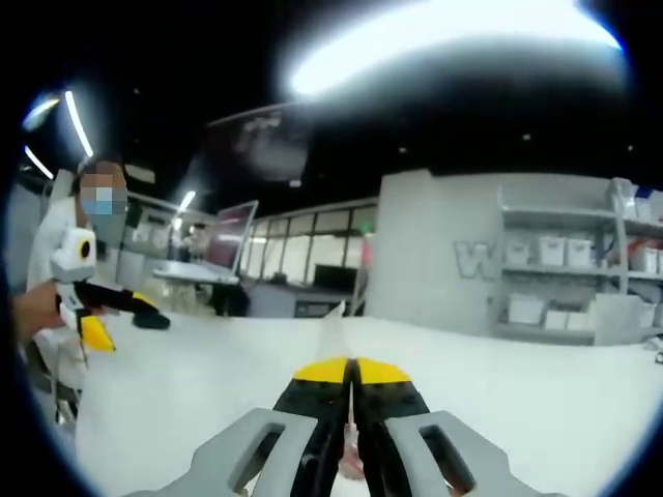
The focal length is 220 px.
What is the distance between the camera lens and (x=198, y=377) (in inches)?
9.09

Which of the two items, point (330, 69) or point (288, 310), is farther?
point (288, 310)

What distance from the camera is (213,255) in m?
0.696

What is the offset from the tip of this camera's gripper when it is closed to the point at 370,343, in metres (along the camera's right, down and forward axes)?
(0.064, 0.220, 0.530)

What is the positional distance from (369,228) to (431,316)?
202.7 cm

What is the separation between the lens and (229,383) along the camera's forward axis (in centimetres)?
24.9

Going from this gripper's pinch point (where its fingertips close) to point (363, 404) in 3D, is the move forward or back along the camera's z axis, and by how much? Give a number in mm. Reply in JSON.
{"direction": "back", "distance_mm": 62}

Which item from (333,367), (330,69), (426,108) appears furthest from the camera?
(426,108)

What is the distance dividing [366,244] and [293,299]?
1.281m

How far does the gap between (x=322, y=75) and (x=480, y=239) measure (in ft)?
8.104

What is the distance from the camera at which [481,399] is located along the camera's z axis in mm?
276

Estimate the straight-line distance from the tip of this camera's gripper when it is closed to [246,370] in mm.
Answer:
293

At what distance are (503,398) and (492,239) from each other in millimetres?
2550

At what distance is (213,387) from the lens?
0.222m

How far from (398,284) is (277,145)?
2.481m

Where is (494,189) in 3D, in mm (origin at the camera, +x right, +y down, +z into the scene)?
(1945, -879, 2305)

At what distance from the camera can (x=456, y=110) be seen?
173.0 cm

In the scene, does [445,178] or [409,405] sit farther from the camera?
[445,178]

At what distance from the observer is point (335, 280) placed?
3235 millimetres

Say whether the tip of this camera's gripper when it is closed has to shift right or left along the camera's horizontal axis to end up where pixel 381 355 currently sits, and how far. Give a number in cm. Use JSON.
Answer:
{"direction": "right", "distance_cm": 8.3}

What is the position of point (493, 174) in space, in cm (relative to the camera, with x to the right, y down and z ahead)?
(198.9, -111.5, 232.4)

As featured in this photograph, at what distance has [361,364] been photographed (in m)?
0.100

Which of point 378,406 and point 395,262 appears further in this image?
point 395,262

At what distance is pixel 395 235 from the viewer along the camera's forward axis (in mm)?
2955

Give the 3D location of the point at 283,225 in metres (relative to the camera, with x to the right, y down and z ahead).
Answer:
(-1.595, -0.799, 5.341)

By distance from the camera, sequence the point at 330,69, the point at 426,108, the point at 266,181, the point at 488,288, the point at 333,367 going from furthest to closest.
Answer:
the point at 488,288
the point at 426,108
the point at 330,69
the point at 266,181
the point at 333,367

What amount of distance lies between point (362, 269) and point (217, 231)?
90.25 inches
